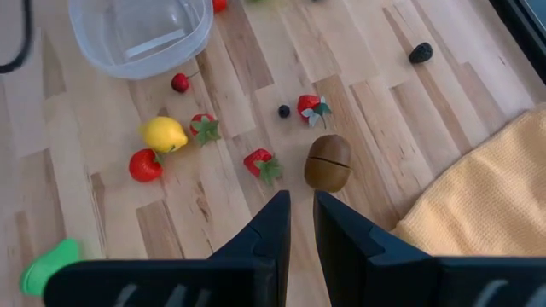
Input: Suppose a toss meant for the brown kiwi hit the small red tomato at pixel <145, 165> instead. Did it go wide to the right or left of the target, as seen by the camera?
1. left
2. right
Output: 1. left
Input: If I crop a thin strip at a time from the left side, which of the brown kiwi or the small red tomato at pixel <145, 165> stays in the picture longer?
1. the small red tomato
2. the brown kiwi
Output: 2. the brown kiwi
